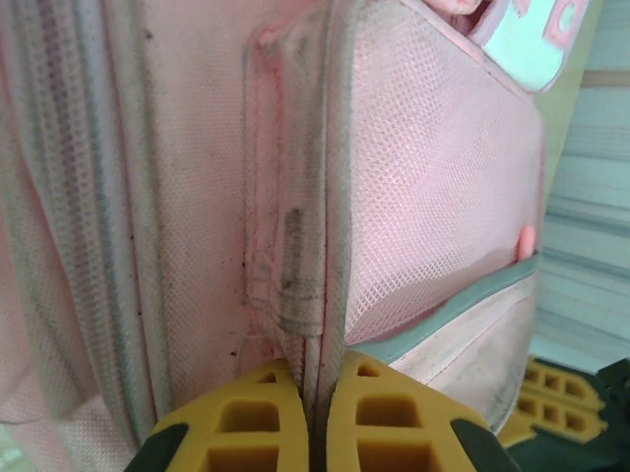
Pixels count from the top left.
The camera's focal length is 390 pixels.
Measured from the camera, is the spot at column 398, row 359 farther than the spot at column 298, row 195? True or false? True.
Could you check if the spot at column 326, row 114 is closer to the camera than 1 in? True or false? False.
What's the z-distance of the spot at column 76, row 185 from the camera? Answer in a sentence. Looking through the camera, the spot at column 76, row 185 is about 3.0 in away.
